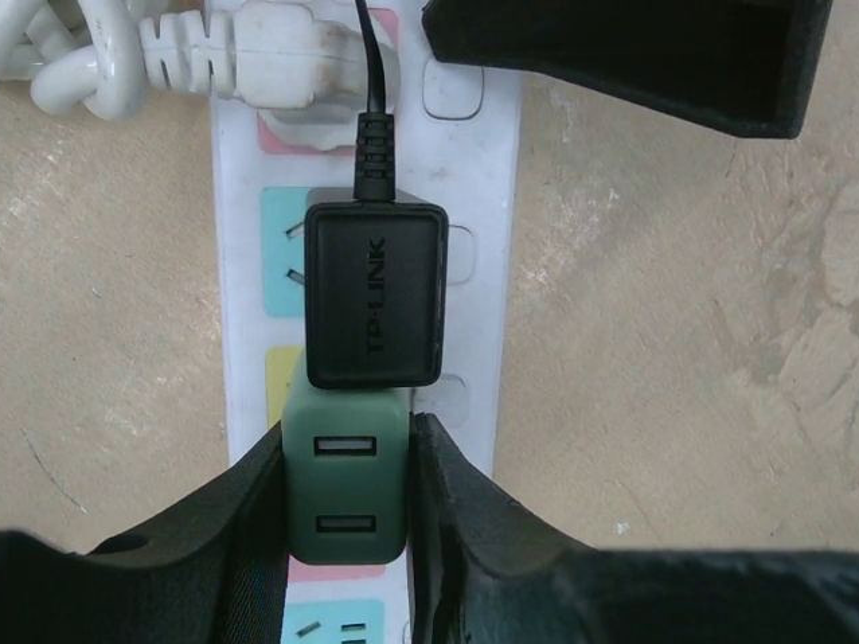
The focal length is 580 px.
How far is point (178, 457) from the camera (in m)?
0.194
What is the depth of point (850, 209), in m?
0.196
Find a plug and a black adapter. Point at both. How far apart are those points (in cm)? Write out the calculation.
Plug: pixel (346, 429), depth ≈ 11.6 cm
Black adapter: pixel (373, 241), depth ≈ 10.5 cm
Difference in the image plane ≈ 3.6 cm
Depth difference = 11.6 - 10.5 = 1.1 cm
Total distance = √(difference in the image plane² + depth difference²) = √(3.6² + 1.1²) = 3.8 cm
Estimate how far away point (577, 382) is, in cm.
20.2
